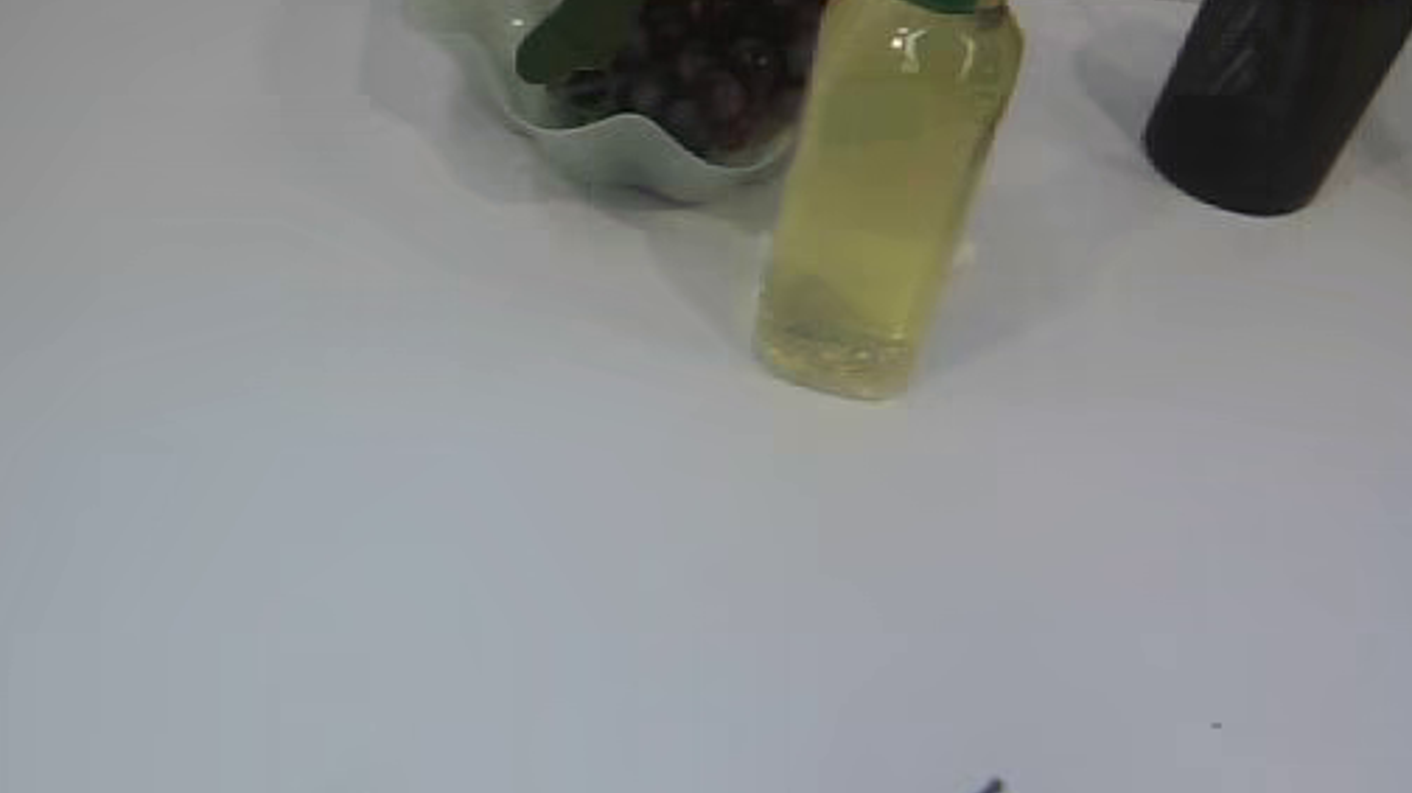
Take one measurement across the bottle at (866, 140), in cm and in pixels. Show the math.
Physical size ≈ 5.7 cm
Opposite edges: (802, 126), (982, 166)
Apparent size = √((982 − 802)² + (166 − 126)²) = 184 px
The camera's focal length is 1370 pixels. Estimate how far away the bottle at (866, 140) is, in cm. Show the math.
Distance from the camera = focal length × physical size / apparent size = 1370 × 5.7 / 184 = 42.4 cm
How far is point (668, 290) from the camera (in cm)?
52.3
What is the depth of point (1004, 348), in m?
0.524
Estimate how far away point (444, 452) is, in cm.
46.2
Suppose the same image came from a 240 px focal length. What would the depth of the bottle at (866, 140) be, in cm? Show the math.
Distance from the camera = focal length × physical size / apparent size = 240 × 5.7 / 184 = 7.4 cm
